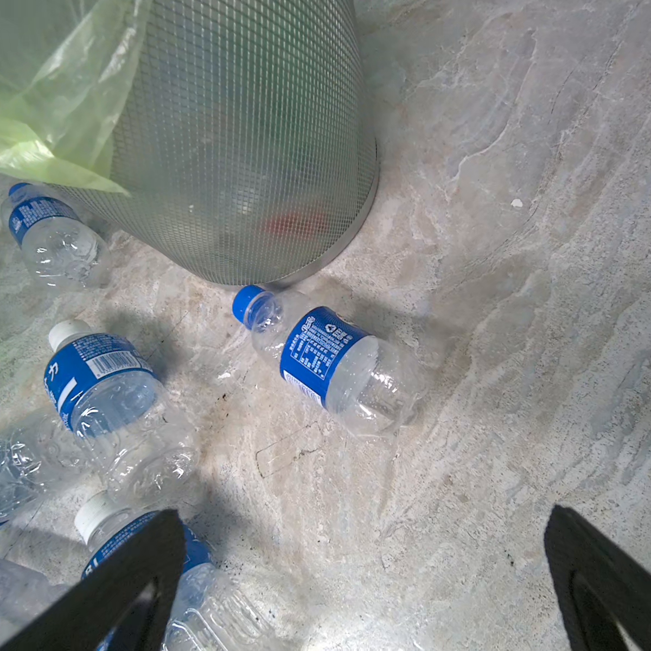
Estimate the distance from the fingertips to the blue-capped bottle seen at [336, 367]. Answer in centimeters. Number only.
13.2
